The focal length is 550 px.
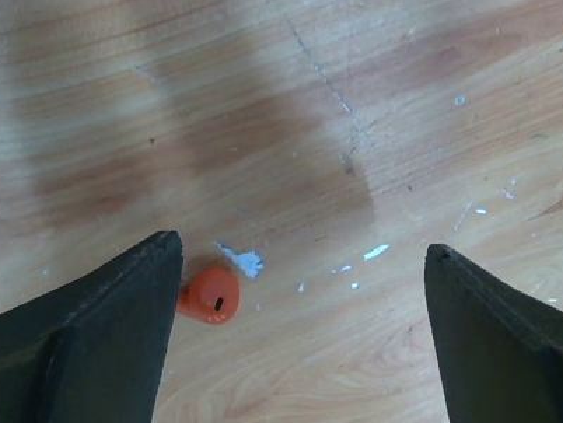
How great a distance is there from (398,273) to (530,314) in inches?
3.59

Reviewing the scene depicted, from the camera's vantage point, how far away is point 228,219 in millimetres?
161

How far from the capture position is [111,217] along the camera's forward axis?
0.153 metres

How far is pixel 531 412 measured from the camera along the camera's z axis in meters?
0.078

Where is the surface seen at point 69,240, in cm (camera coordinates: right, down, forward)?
(-5.8, 0.8, 15.3)

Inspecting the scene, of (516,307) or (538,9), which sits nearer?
(516,307)

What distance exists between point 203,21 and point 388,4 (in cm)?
5.0

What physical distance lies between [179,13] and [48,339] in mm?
88

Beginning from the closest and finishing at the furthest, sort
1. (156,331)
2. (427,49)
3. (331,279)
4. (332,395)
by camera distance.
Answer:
1. (156,331)
2. (427,49)
3. (331,279)
4. (332,395)

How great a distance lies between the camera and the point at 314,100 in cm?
15.2

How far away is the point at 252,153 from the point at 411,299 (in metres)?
0.078

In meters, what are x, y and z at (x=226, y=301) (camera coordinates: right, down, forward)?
(-0.017, 0.027, 0.167)

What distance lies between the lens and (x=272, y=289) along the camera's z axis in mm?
175

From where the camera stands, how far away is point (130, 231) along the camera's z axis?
0.156 metres

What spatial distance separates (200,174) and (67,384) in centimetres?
7.9

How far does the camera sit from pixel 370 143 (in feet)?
0.529

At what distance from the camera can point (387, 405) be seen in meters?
0.207

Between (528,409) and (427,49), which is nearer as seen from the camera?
(528,409)

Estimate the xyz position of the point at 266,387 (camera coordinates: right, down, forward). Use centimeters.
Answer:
(-0.5, 6.0, 19.0)

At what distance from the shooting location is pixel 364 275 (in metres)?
0.180

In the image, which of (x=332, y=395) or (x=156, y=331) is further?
(x=332, y=395)

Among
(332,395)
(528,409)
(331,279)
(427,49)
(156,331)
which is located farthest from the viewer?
(332,395)
